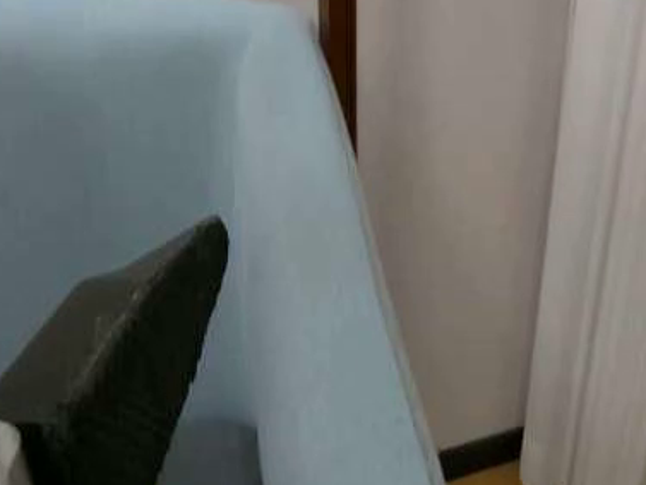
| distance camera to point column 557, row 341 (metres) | 0.909 |
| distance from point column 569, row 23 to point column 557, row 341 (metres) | 0.401 |
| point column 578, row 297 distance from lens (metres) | 0.853 |
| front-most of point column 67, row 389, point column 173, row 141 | point column 67, row 389 |
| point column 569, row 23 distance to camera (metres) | 0.852 |
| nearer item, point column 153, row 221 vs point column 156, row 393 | point column 156, row 393 |
